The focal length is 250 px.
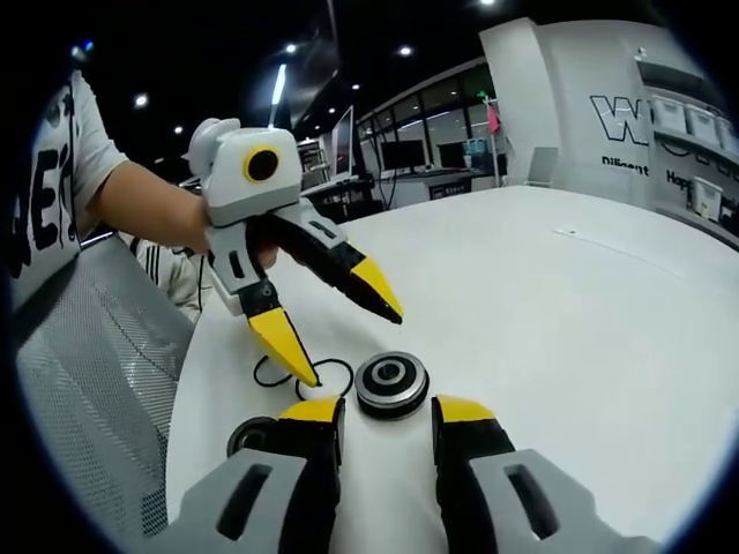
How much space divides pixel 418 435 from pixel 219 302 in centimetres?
35.6

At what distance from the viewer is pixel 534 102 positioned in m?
1.49

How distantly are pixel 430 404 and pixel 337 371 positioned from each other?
2.89 inches

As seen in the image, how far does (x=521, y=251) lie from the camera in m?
0.30

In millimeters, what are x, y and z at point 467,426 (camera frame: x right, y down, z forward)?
(31, 51, 73)

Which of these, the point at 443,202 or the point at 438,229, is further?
the point at 443,202

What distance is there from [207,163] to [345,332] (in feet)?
0.60

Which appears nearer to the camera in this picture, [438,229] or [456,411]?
[456,411]

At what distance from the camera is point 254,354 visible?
202mm

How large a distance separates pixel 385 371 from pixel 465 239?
0.30 meters

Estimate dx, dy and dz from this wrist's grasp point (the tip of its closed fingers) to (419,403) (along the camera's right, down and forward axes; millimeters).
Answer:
(18, 7, 2)

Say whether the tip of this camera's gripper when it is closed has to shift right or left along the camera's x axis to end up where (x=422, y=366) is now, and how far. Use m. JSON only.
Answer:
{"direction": "right", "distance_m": 0.021}

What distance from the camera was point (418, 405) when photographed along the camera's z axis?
0.13 meters

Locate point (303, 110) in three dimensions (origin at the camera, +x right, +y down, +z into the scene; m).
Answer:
(-0.292, -0.657, 0.717)

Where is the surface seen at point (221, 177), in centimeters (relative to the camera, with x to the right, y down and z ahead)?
(-10.5, -7.0, 12.4)

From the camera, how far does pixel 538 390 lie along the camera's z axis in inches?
4.60

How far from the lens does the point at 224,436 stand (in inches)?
4.69

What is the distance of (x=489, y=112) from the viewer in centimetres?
185.7

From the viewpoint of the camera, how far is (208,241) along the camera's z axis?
0.14m

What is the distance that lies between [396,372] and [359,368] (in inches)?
0.97

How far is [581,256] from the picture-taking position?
0.825 feet

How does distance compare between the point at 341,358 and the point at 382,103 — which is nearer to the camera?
the point at 341,358

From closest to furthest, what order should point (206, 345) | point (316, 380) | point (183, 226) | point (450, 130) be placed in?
point (316, 380) < point (183, 226) < point (206, 345) < point (450, 130)

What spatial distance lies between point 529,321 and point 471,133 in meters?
3.78

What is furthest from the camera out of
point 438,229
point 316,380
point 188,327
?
point 438,229

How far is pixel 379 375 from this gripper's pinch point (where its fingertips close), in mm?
15

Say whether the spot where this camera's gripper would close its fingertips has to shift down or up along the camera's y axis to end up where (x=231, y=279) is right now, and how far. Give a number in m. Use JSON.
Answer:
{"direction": "up", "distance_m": 0.065}
